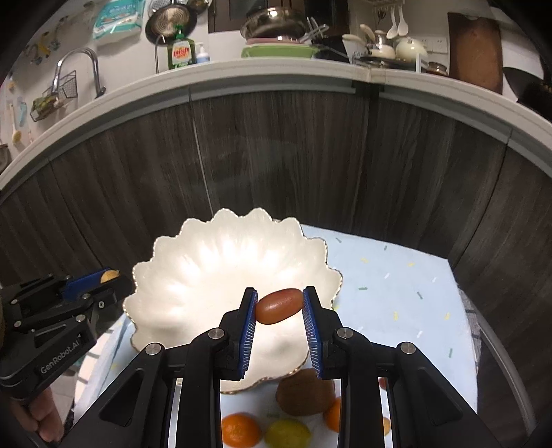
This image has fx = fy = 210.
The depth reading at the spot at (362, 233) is 68 cm.
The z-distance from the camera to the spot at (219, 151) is 44 cm.
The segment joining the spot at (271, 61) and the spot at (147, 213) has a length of 45 cm.
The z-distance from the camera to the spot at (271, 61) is 32 cm.
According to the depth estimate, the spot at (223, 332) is 7 cm from the camera.
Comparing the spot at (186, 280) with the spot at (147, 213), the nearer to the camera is the spot at (186, 280).
